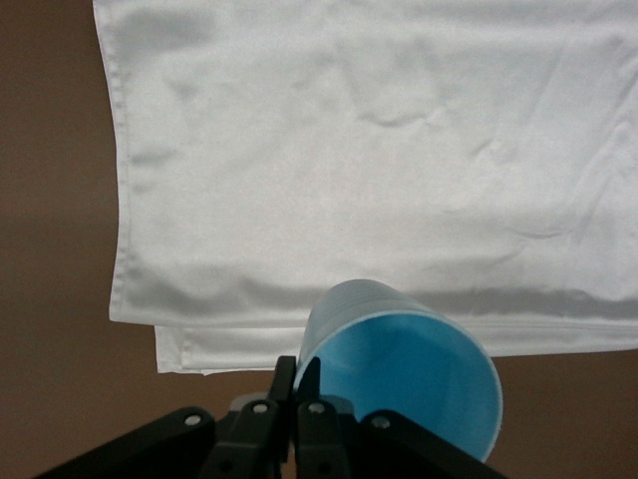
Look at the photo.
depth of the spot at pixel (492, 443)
14.1 centimetres from the camera.

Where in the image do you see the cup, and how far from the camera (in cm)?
(399, 385), 19.8 centimetres

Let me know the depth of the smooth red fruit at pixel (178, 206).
I can't find the smooth red fruit in this picture.

